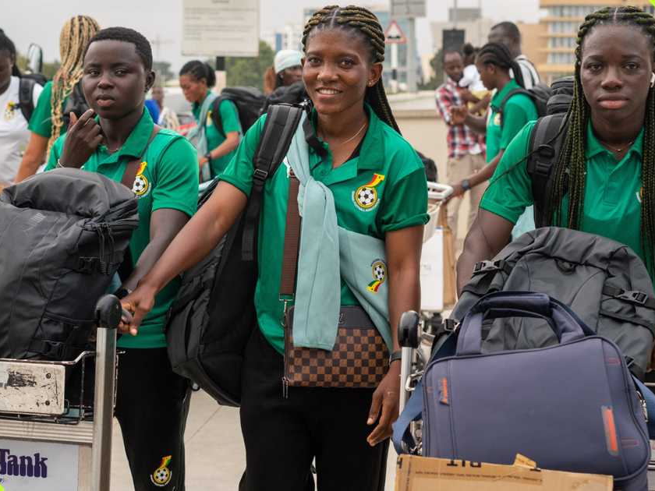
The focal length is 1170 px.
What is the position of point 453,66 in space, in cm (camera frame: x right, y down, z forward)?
(148, -211, 1381)

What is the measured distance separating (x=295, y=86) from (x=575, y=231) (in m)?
5.43

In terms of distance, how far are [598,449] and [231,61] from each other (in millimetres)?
57372

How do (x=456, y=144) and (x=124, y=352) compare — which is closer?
(x=124, y=352)

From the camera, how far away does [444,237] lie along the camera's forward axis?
859 cm

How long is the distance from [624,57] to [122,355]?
6.00ft

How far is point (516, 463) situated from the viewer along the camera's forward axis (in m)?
2.50

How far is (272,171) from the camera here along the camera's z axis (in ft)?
11.4

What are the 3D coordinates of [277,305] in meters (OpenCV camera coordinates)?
(-0.15, 0.18, 3.47)

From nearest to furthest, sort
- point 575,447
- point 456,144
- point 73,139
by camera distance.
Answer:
1. point 575,447
2. point 73,139
3. point 456,144

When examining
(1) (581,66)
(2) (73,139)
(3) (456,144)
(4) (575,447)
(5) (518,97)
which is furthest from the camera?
(3) (456,144)

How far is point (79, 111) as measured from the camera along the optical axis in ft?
21.9

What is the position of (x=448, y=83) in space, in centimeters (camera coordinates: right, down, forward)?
(145, -195, 1406)

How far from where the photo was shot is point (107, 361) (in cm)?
312

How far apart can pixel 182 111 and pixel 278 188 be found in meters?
18.4

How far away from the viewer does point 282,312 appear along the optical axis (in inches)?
137

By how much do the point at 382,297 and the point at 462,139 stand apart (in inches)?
377

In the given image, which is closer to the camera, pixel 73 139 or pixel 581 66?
pixel 581 66

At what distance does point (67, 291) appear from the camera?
321cm

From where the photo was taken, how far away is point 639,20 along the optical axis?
3213 millimetres

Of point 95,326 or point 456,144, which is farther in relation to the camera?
point 456,144

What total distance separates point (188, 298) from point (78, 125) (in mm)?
719

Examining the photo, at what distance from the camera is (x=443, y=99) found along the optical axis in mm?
13733
